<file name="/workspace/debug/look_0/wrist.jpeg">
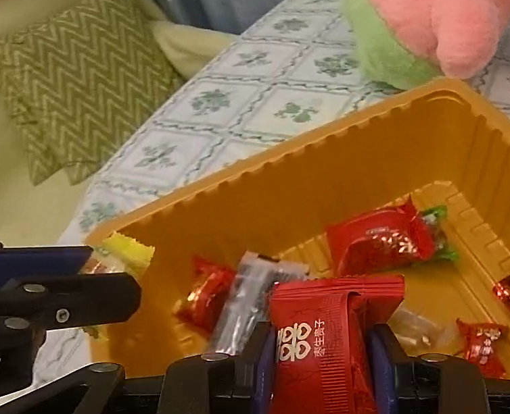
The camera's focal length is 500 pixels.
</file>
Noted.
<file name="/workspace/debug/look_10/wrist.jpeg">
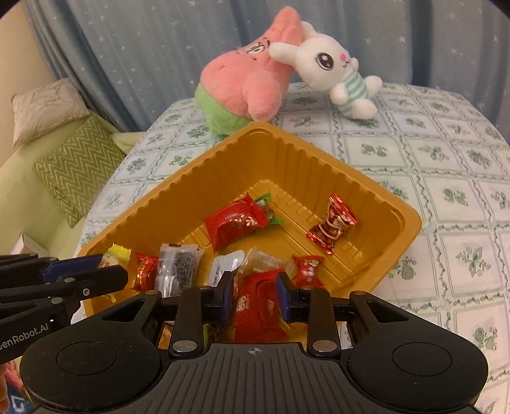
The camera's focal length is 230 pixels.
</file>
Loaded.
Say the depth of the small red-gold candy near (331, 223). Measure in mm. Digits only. 212
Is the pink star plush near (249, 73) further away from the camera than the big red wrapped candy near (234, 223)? Yep
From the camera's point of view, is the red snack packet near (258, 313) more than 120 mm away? Yep
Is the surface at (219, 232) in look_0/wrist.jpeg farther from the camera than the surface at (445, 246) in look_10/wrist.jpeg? Yep
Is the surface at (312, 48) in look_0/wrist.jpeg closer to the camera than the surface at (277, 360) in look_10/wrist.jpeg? Nope
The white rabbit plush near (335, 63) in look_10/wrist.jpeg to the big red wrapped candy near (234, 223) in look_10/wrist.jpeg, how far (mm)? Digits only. 276
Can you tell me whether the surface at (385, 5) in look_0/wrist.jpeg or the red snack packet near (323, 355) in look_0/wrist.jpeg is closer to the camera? red snack packet near (323, 355) in look_0/wrist.jpeg
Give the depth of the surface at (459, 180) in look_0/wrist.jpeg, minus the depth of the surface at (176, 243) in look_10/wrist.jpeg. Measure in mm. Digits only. 59
